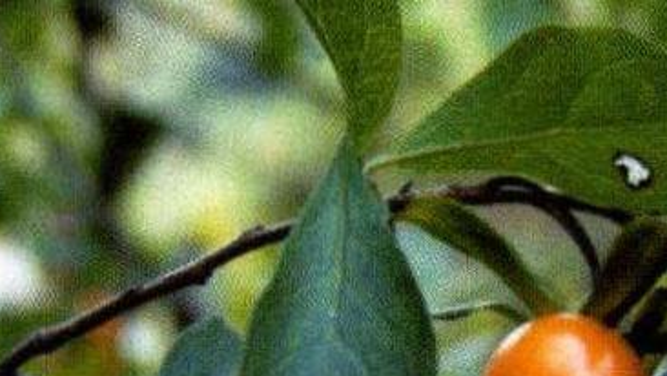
Prompt: what depth is the brown branch at (514, 198) at
Use a full sentence.
Response: The depth at the brown branch at (514, 198) is 45 centimeters.

Prompt: Find the depth of the point at (303, 327). Use a full sentence.
Response: The depth at the point at (303, 327) is 42 centimeters.

Prompt: From the camera's point of view, is the point at (653, 201) more than 20 centimeters away?
Response: yes

Prompt: what is distance of the point at (527, 375) to the camera
Use a full sentence.
Response: From the look of it, the point at (527, 375) is 43 centimeters from the camera.

Prompt: How far does the point at (527, 375) sit from the point at (653, 201)? Use a full sentence.
Response: Taking depth into account, the point at (653, 201) and the point at (527, 375) are 3 centimeters apart.

Prompt: Depth reading at the point at (478, 154)? Use a full sentence.
Response: The camera sees the point at (478, 154) at a depth of 44 centimeters.

